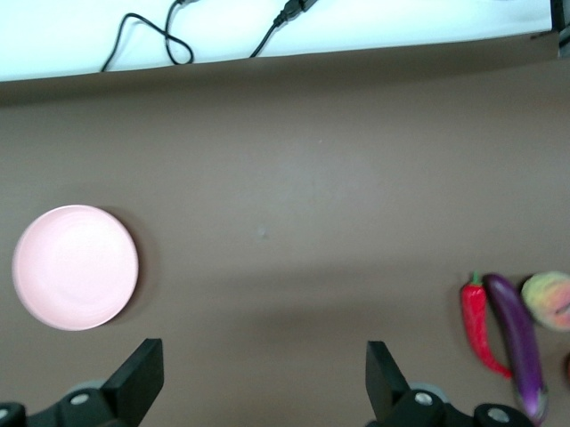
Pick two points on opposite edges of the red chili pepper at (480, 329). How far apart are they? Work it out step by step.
Actual size ≈ 14.4 cm
Edge pixels: (466, 285), (494, 371)
Apparent size = √((494 − 466)² + (371 − 285)²) = 90 px
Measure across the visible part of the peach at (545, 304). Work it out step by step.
Actual size ≈ 7.9 cm
Edge pixels: (545, 272), (545, 326)
Apparent size = 326 − 272 = 54 px
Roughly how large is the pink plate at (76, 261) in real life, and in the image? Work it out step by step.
Actual size ≈ 20.4 cm
Edge pixels: (12, 267), (137, 267)
Apparent size = 137 − 12 = 125 px
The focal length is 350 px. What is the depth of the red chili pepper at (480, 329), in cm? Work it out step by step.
Depth = focal length × actual size / apparent size = 350 × 14.4 / 90 = 56.0 cm
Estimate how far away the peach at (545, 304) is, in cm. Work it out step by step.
Depth = focal length × actual size / apparent size = 350 × 7.9 / 54 = 51.2 cm
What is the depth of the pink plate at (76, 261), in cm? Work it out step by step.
Depth = focal length × actual size / apparent size = 350 × 20.4 / 125 = 57.1 cm
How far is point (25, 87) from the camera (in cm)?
57.8
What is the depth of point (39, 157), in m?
0.576
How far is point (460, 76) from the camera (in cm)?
54.5
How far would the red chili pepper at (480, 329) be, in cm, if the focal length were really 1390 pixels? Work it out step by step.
Depth = focal length × actual size / apparent size = 1390 × 14.4 / 90 = 222.4 cm
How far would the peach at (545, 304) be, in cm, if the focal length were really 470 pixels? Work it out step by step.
Depth = focal length × actual size / apparent size = 470 × 7.9 / 54 = 68.8 cm
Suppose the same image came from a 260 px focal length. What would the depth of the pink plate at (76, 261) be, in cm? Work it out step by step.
Depth = focal length × actual size / apparent size = 260 × 20.4 / 125 = 42.4 cm
